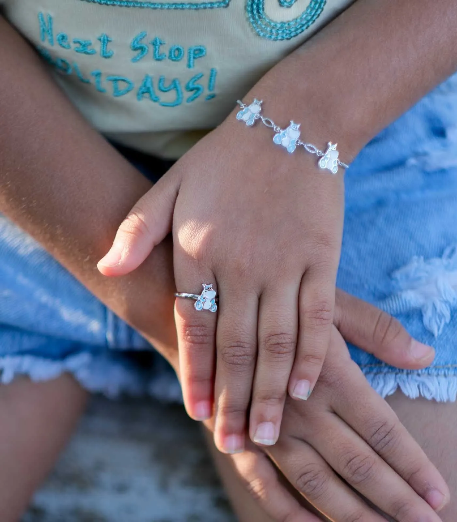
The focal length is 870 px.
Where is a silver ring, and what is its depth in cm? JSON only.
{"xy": [202, 299], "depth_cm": 34.3}
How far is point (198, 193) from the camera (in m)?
0.347
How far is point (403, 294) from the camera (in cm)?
37.2
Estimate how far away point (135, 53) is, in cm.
36.6
